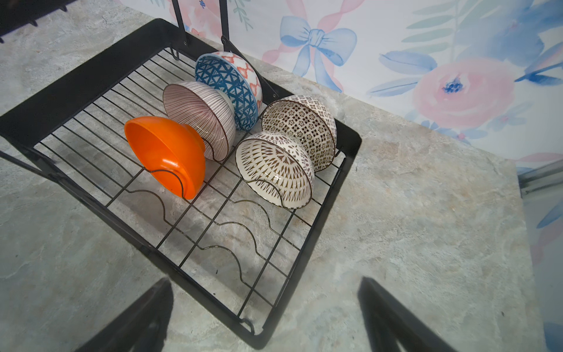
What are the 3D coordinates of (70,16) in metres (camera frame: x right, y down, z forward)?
(-0.426, -0.328, 0.430)

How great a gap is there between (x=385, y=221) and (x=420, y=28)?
283 millimetres

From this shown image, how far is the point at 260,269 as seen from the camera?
0.28m

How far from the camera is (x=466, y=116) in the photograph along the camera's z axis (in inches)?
14.49

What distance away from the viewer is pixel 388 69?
1.178 ft

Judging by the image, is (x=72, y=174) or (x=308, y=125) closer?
(x=308, y=125)

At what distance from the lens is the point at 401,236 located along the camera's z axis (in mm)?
314

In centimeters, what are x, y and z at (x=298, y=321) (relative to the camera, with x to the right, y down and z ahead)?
(4.2, 17.8, 25.7)

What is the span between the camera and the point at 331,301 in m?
0.27

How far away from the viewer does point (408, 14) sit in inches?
11.53

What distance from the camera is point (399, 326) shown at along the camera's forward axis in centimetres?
5.8

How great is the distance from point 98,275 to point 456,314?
490 millimetres

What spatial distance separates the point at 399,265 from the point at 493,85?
1.019 ft

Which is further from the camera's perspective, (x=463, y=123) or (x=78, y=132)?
(x=463, y=123)

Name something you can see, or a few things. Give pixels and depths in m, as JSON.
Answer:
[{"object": "dish rack", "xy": [76, 91], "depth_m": 0.298}]

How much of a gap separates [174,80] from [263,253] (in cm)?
34.8

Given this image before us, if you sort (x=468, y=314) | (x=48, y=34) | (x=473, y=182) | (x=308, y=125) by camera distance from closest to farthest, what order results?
(x=308, y=125) → (x=468, y=314) → (x=473, y=182) → (x=48, y=34)

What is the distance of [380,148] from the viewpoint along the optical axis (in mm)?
378
